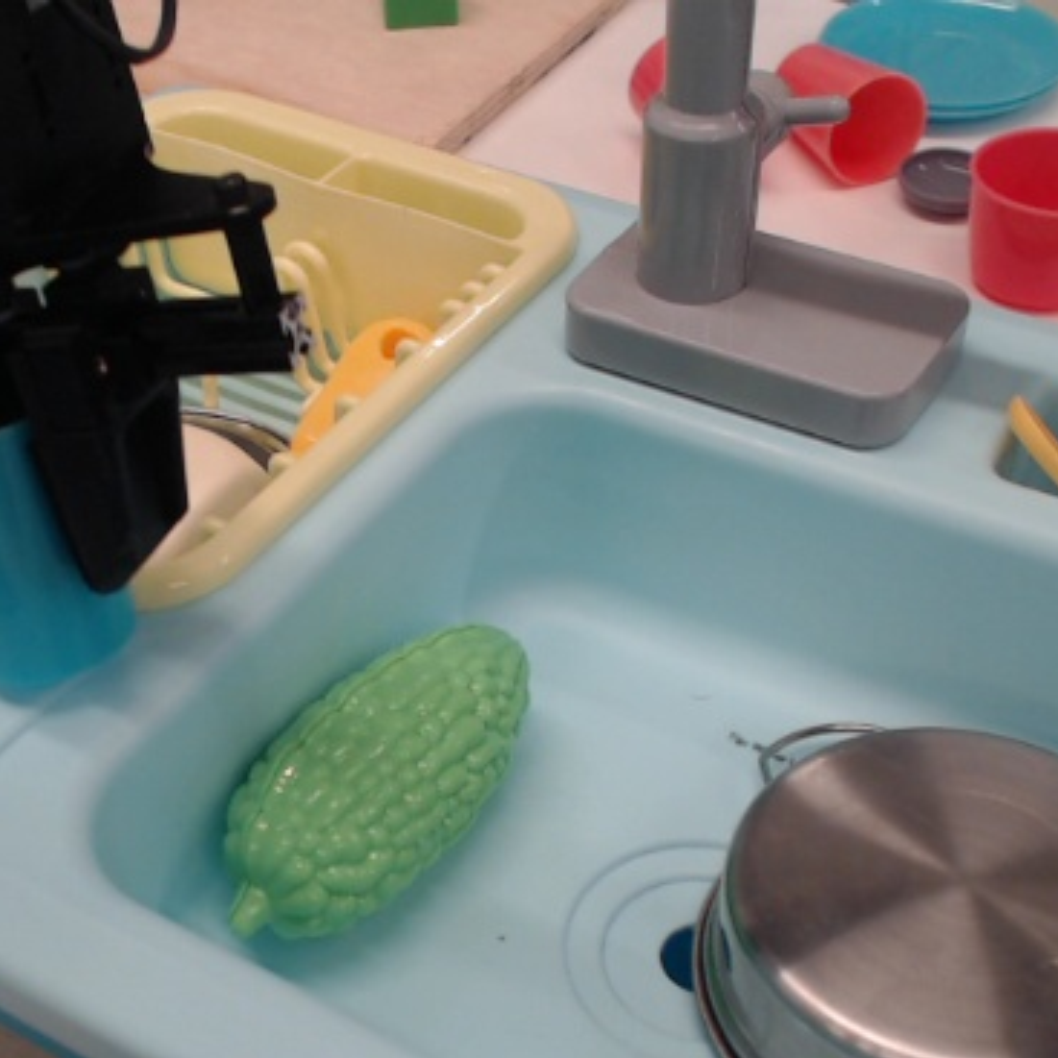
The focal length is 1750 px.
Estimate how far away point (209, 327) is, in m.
0.28
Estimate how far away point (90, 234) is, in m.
0.27
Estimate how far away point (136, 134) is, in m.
0.30
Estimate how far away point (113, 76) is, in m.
0.30
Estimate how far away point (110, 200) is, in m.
0.28
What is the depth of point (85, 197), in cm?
28.6
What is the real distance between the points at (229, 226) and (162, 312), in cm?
2.6
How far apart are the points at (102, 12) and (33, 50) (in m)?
0.02
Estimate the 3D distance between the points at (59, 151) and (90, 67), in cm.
1.8
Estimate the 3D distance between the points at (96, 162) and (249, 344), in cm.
4.3
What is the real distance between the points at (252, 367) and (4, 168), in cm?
4.8
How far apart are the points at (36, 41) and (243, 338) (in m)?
0.06
